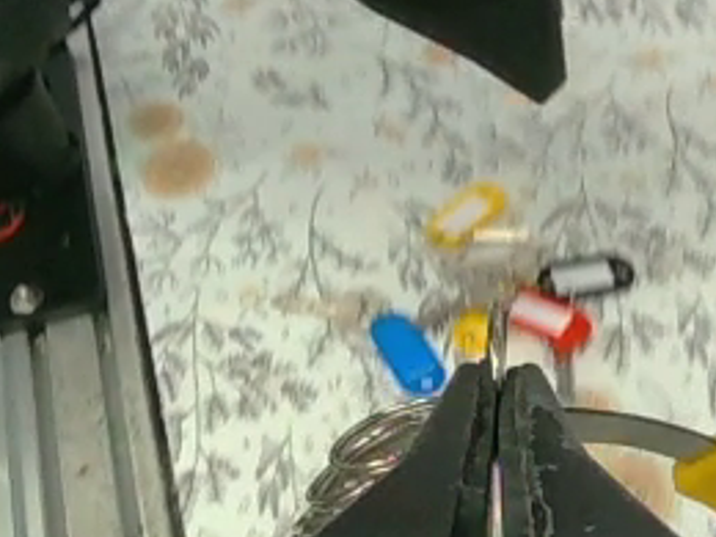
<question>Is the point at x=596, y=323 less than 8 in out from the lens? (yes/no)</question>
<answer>no</answer>
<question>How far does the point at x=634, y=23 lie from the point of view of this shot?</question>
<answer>That's 62.1 cm.</answer>
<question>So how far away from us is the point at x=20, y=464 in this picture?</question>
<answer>49.1 cm or so.</answer>
